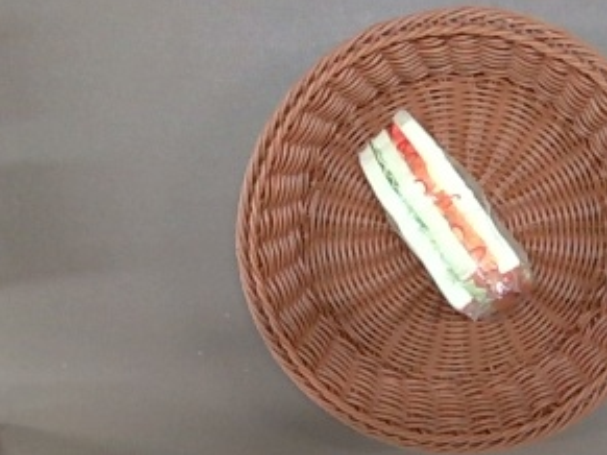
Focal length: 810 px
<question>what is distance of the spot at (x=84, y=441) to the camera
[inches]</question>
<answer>25 inches</answer>
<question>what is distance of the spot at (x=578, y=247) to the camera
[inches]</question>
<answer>22 inches</answer>
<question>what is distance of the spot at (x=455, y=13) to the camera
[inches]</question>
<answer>20 inches</answer>
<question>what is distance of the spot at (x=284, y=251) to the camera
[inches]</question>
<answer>22 inches</answer>
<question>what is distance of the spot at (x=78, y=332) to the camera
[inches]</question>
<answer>25 inches</answer>
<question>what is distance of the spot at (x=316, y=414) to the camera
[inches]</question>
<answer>24 inches</answer>
